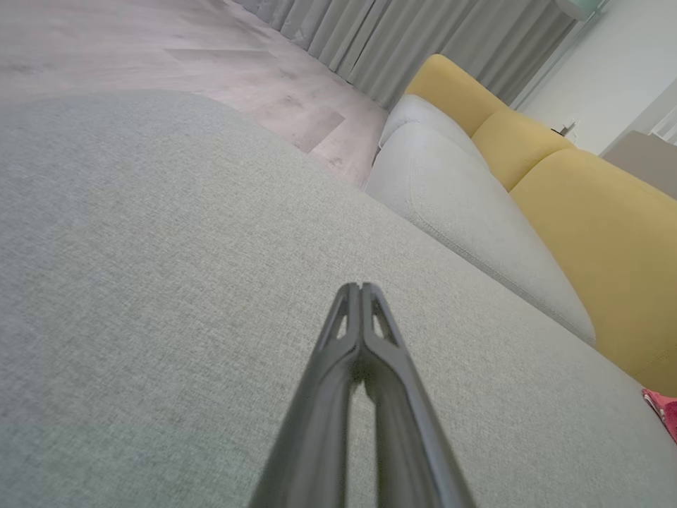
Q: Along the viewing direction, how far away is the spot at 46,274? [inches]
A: 6.4 inches.
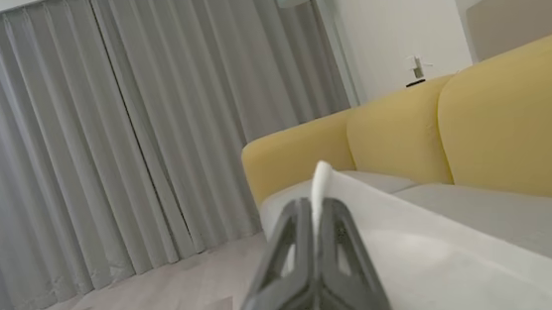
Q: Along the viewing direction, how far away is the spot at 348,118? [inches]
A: 105.9 inches.
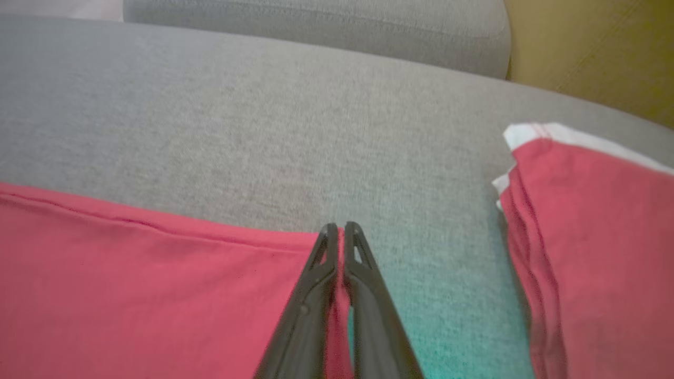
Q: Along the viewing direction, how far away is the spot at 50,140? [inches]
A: 5.1 inches.
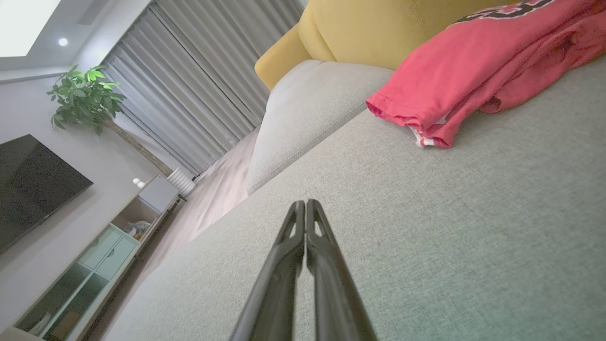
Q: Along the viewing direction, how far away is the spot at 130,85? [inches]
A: 127.0 inches.
